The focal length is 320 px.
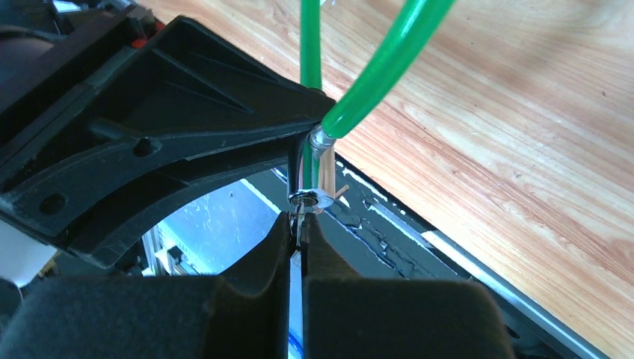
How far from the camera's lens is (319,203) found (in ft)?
0.46

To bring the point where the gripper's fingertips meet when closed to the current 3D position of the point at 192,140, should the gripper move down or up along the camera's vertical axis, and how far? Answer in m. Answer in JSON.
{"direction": "up", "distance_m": 0.033}

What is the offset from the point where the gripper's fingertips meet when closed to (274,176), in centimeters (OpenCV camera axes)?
(-4.0, -2.1, 21.7)

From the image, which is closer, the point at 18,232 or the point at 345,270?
the point at 345,270

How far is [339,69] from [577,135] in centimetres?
15.8

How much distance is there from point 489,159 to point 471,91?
0.154 feet

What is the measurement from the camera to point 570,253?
20.6 centimetres

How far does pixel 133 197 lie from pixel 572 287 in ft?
0.90

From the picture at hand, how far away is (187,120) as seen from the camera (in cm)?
13.0

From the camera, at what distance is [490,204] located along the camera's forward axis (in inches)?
8.87

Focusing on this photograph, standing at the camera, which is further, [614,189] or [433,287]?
[614,189]

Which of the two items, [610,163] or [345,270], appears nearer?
[345,270]

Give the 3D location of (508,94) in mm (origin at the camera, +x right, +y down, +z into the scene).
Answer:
(114, -49, 187)

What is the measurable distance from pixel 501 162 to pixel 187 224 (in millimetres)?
564

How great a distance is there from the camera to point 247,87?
144 millimetres

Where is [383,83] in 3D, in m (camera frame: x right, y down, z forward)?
(0.021, -0.029, 0.099)

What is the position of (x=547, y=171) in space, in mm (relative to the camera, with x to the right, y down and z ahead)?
(141, -4, 193)

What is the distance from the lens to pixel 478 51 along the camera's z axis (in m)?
0.19

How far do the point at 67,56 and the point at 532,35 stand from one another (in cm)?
21.3

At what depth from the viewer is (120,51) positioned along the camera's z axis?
13.3 cm

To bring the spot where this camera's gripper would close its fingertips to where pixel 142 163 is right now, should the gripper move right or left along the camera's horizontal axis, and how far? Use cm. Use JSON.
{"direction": "left", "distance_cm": 5.7}

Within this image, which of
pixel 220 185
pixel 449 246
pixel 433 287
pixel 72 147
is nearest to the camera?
pixel 433 287

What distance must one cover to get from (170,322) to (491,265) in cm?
26.9

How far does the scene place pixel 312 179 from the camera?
0.14 metres

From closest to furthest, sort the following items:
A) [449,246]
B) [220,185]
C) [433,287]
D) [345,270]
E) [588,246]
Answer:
[433,287]
[345,270]
[220,185]
[588,246]
[449,246]

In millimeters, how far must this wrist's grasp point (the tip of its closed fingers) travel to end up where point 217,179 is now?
44

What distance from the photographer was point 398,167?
0.850ft
